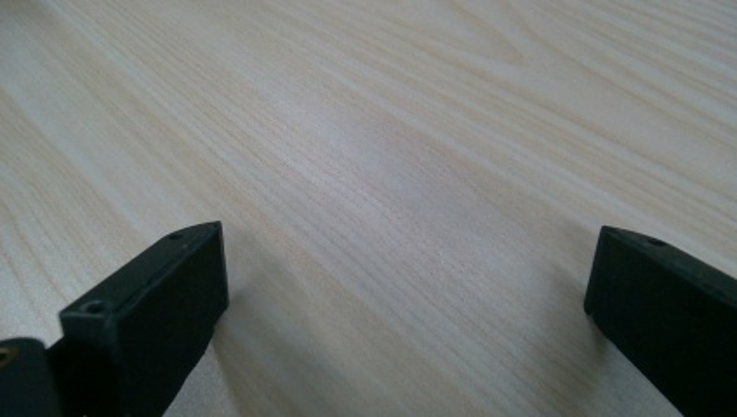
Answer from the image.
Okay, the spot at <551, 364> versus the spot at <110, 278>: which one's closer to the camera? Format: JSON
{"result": "spot at <110, 278>"}

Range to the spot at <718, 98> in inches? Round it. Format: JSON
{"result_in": 5}

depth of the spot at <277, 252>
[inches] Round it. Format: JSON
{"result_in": 4}

